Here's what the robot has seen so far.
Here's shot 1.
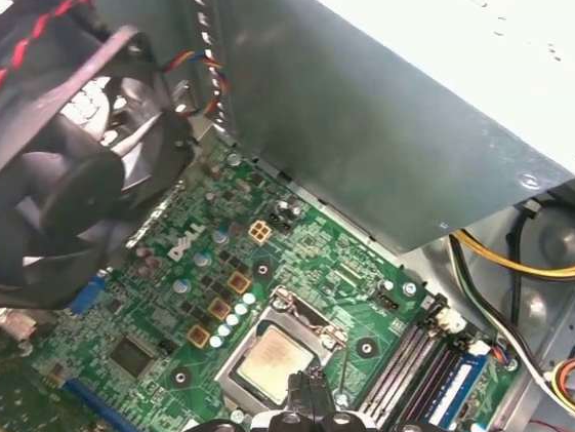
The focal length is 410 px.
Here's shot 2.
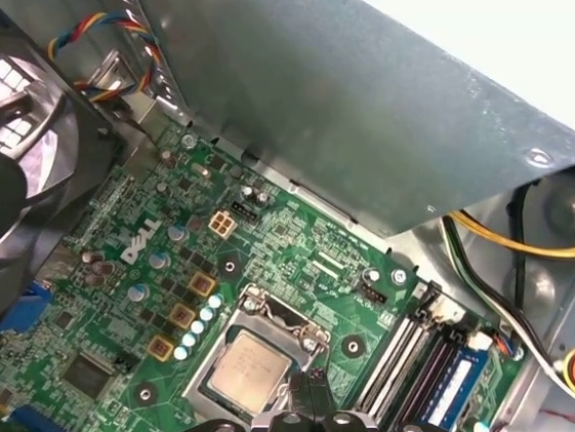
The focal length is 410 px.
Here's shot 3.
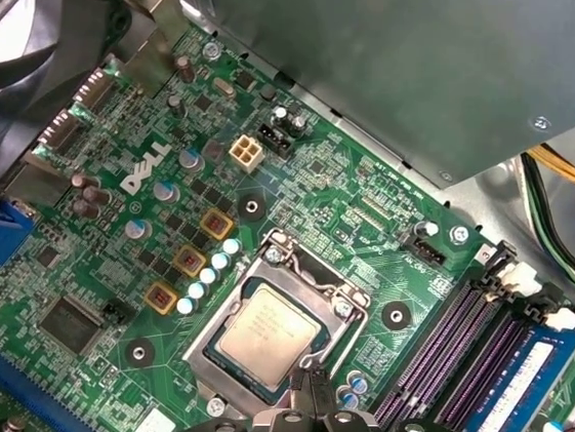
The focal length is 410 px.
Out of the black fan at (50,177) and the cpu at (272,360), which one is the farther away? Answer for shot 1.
The cpu
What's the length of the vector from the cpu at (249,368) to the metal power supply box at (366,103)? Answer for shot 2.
14.3 cm
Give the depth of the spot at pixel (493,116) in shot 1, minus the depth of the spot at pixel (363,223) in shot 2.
-10.9 cm
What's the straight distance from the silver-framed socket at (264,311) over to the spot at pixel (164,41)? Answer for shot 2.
13.2 cm
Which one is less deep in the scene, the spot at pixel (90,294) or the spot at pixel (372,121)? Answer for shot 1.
The spot at pixel (372,121)
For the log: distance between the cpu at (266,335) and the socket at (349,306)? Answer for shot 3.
3.7 cm
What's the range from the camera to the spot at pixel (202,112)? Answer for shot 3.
18.0 cm
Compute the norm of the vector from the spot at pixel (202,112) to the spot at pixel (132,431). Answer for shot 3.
13.8 cm
